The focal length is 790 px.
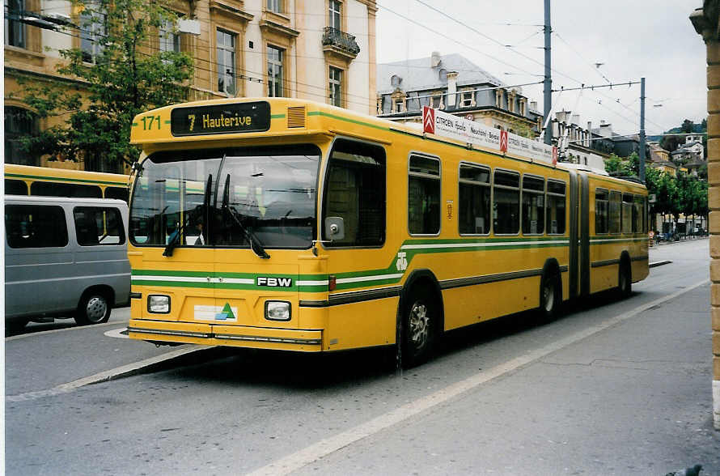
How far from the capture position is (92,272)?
1355 centimetres

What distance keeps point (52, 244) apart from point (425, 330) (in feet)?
22.4

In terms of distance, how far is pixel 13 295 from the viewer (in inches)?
470

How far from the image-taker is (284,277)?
24.4 ft

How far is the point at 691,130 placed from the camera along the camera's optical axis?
163ft

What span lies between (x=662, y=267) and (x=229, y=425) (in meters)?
31.3

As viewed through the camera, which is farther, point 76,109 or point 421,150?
point 76,109

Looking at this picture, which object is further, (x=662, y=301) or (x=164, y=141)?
(x=662, y=301)

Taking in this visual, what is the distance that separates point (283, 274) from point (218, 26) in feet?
71.6

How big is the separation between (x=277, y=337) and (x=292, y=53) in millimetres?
24291

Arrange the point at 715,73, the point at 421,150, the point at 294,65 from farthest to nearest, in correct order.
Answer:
the point at 294,65 > the point at 421,150 > the point at 715,73

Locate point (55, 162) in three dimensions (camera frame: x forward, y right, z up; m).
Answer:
(20.80, -8.06, 2.00)

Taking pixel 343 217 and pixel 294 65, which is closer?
pixel 343 217

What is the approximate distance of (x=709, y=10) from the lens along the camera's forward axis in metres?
5.97

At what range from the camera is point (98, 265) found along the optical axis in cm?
1367

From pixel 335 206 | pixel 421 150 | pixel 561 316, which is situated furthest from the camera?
pixel 561 316

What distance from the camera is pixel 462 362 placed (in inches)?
378

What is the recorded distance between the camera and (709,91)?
250 inches

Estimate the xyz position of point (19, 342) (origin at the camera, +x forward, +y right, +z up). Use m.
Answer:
(10.14, -4.40, -1.34)

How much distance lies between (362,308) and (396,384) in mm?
926

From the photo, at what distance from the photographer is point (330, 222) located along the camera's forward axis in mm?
7434

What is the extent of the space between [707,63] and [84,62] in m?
17.5

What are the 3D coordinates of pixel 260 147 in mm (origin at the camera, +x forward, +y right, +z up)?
(7742, -984, 888)
